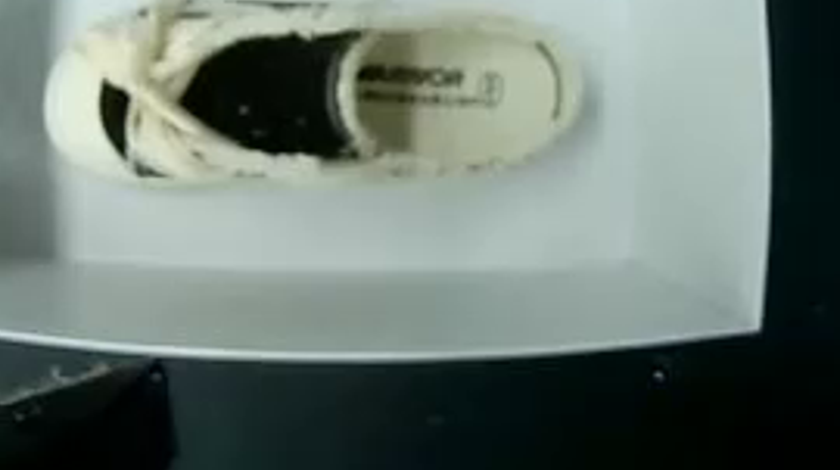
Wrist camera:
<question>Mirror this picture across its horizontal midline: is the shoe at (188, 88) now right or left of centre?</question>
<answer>Left</answer>
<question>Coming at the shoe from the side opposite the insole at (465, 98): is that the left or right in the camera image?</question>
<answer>Left</answer>
